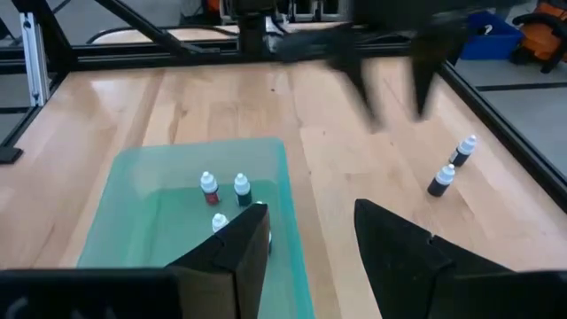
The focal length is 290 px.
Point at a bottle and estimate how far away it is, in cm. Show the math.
Position in the image: (441, 181)
Endpoints: (432, 194), (453, 165)
Apparent size = √((453 - 432)² + (194 - 165)²) = 36 px
Physical size ≈ 4.4 cm
Depth = focal length × physical size / apparent size = 290 × 4.4 / 36 = 35.4 cm
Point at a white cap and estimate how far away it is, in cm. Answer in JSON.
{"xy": [209, 186], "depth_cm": 32.7}
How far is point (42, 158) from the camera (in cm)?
39.8
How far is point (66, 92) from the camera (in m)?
0.508
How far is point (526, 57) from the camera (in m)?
2.249
